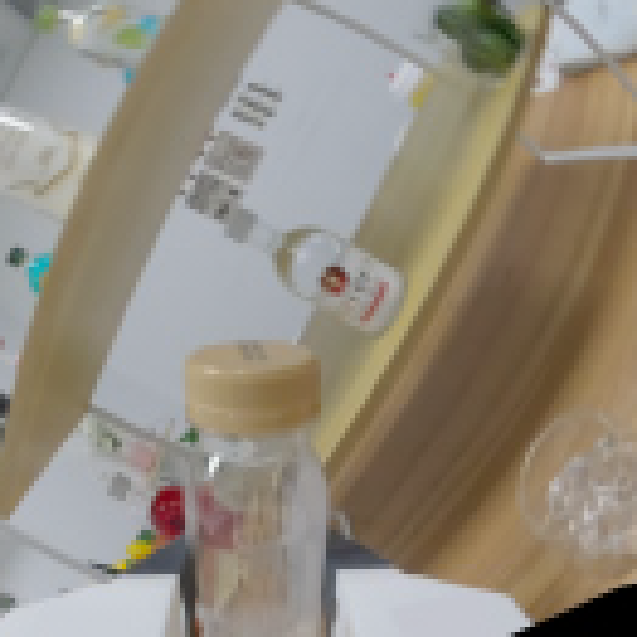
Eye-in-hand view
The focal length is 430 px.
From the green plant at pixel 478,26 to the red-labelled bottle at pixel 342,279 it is 6.6 in.
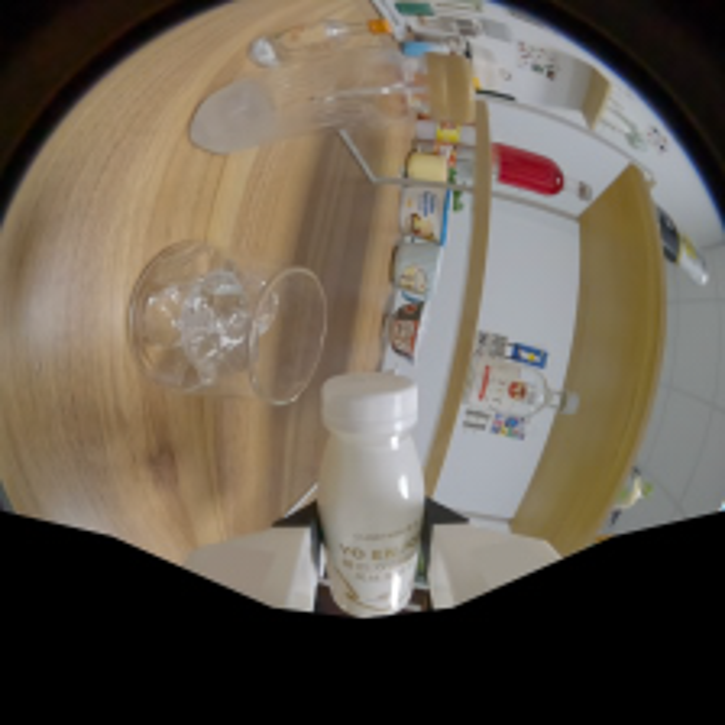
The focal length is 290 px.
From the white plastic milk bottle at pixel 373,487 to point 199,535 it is 7.3 in.
